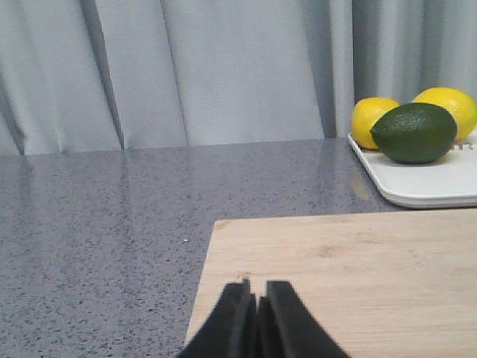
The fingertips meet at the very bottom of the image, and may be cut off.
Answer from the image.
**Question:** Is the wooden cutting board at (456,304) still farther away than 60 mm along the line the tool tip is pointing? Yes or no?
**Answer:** yes

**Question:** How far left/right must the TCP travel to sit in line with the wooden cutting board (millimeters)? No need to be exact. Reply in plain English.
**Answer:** To be in line with the wooden cutting board, the fingertips should slide 106 mm right.

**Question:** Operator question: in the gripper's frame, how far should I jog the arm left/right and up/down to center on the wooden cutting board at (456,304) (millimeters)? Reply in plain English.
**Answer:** In the end effector's frame, pointing the fingers straight at the wooden cutting board at (456,304) calls for a shift of 106 mm right and 72 mm down.

